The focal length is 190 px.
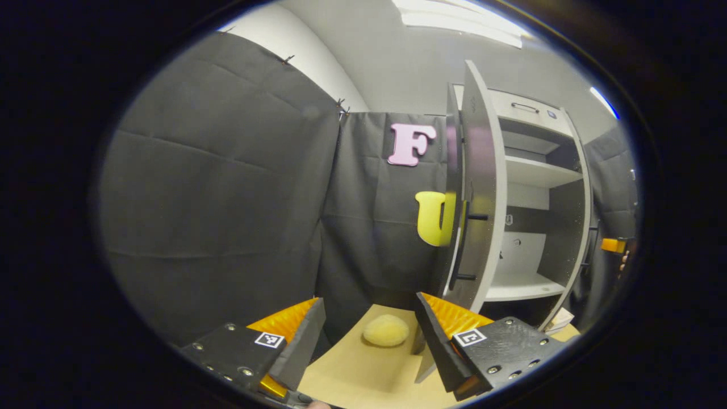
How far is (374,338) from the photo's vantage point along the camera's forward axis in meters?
0.542

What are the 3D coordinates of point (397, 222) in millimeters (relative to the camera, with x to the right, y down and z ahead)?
(183, 92, 950)

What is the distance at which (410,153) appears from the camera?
103.2cm

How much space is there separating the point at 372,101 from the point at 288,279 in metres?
3.212

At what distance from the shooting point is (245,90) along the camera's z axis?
1.608ft

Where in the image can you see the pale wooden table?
(363,375)

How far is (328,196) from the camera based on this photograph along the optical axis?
1.043m

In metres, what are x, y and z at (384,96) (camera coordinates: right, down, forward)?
(0.345, -2.087, 2.478)

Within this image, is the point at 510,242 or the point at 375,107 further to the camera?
the point at 375,107

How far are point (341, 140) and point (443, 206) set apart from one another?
0.795m

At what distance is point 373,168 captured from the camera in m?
1.054

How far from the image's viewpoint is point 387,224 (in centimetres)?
96.0

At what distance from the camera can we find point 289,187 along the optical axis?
0.832 meters

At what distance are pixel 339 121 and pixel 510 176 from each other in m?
1.138

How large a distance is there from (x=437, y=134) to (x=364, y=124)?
500 mm

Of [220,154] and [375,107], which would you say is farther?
[375,107]

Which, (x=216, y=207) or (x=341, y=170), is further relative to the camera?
(x=341, y=170)

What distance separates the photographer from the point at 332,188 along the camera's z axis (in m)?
1.046
